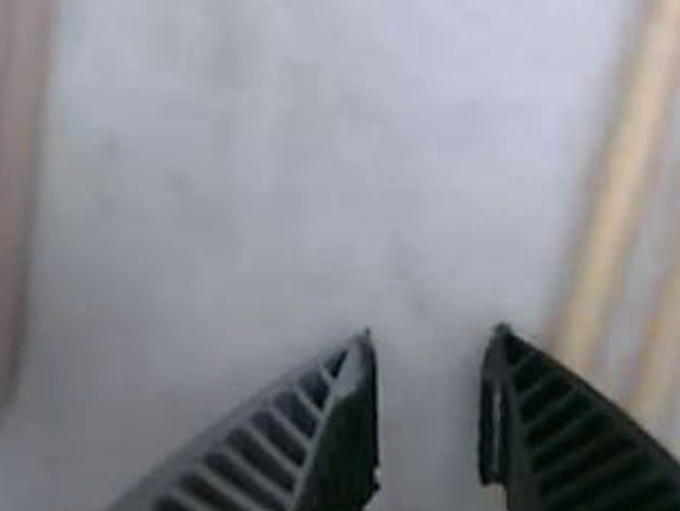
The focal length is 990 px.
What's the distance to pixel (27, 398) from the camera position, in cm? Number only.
15.0
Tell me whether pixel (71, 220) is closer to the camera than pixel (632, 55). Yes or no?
no
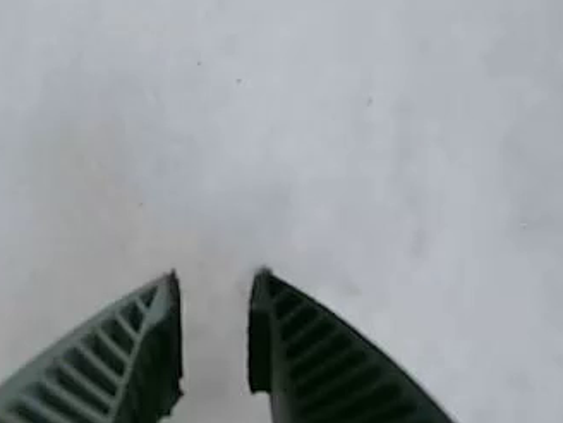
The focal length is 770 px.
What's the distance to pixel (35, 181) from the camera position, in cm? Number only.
19.6
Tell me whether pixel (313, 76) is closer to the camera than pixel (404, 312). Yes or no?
no
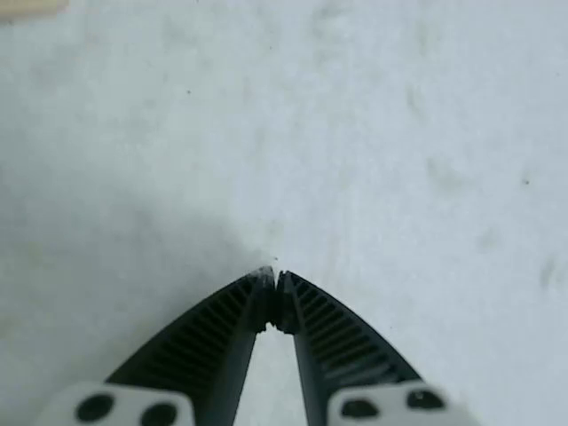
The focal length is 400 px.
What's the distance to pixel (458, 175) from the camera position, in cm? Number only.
16.7
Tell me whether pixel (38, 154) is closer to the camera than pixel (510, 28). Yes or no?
yes
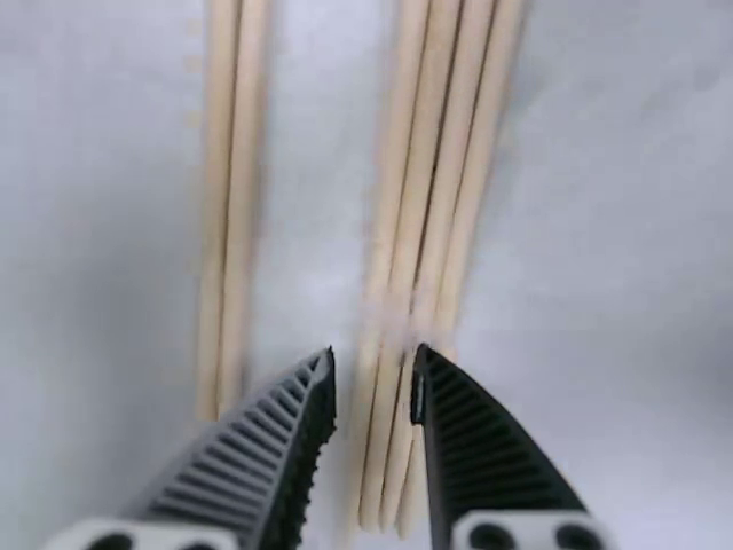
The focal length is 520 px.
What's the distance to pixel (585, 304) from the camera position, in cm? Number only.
13.2
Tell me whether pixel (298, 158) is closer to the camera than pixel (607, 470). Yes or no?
yes
